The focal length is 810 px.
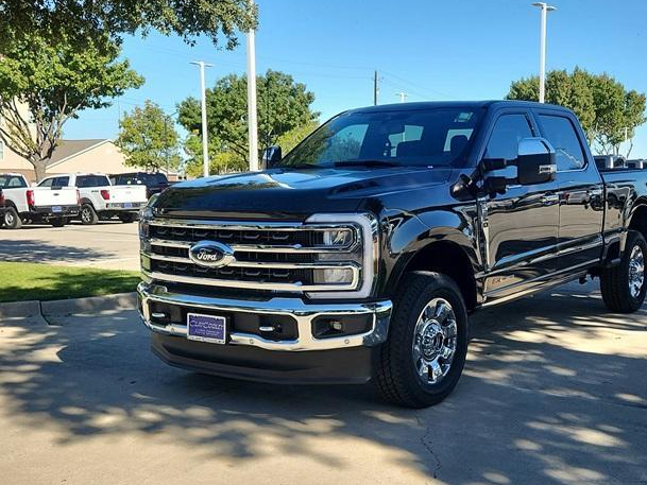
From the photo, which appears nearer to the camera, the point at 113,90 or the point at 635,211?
the point at 635,211

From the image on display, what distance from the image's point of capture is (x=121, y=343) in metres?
7.45

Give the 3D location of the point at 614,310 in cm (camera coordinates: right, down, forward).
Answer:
(306, 71, 824)

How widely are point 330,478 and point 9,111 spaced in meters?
42.1

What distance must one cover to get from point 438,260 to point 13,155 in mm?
66483

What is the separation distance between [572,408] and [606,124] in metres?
55.1

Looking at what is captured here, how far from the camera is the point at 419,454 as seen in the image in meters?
4.35

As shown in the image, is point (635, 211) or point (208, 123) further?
point (208, 123)

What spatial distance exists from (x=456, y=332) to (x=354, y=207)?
126 centimetres

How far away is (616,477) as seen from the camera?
3.91 metres

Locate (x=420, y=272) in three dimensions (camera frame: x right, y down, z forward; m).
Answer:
(0.62, 0.19, 5.14)

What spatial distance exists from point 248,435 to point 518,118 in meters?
3.50

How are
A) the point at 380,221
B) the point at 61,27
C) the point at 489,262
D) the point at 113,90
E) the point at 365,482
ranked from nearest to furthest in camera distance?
the point at 365,482, the point at 380,221, the point at 489,262, the point at 61,27, the point at 113,90

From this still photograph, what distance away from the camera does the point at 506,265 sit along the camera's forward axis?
6007 mm

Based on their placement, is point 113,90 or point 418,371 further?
point 113,90

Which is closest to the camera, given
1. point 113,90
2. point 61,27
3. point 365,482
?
point 365,482

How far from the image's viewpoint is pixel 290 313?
4679 mm

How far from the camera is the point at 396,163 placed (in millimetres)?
5933

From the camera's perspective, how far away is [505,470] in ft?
13.3

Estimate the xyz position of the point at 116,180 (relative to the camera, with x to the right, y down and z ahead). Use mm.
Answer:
(-7152, -2135, 29094)

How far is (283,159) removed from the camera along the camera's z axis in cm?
697

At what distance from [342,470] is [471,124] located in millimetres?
2980

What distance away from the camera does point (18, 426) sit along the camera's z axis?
512 centimetres
